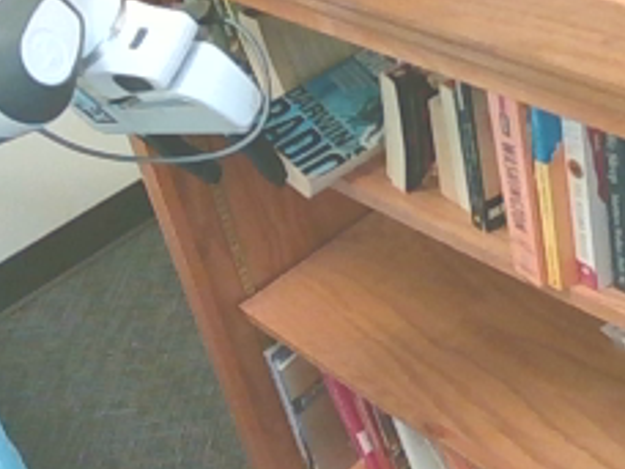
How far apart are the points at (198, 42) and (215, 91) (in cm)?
4.2
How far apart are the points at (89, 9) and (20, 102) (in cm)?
11.5
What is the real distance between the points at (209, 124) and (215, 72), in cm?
5.7
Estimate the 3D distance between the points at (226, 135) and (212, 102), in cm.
7.4
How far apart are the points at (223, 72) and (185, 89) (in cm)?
3.5
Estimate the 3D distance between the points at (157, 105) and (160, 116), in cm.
1.8
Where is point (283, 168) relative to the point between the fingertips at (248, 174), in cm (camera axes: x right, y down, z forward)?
3.8, -0.6, -3.2
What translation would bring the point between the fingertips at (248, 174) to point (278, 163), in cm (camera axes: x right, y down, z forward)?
3.4, -1.1, -4.0
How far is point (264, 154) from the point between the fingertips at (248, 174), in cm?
6.6
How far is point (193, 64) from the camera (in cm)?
83.5
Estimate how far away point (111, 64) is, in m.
0.824
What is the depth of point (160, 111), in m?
0.891
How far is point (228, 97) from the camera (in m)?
0.847
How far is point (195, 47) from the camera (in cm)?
84.2
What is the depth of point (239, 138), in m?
0.908
